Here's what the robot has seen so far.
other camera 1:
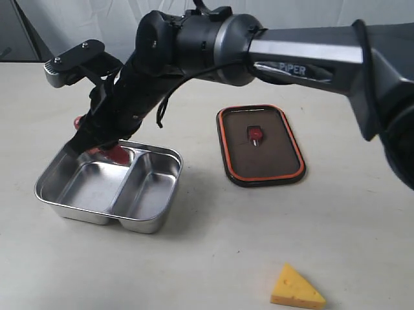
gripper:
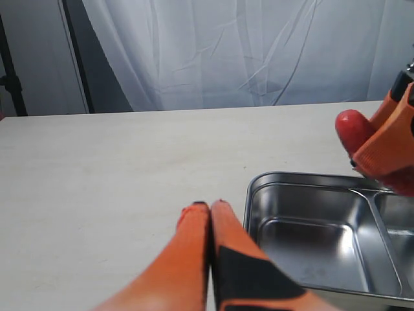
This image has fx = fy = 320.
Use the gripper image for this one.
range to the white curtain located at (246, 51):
0.729 m
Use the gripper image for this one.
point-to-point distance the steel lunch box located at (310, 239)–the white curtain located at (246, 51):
0.479 m
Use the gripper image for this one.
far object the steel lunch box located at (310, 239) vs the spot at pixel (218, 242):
the steel lunch box located at (310, 239)
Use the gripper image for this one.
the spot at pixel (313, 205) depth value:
0.382 m
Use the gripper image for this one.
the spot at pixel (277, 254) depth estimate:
0.353 m
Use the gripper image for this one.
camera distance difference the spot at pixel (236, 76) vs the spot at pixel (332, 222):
0.369 m
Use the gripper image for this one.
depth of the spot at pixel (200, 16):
0.690 m
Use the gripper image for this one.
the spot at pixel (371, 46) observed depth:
0.726 m
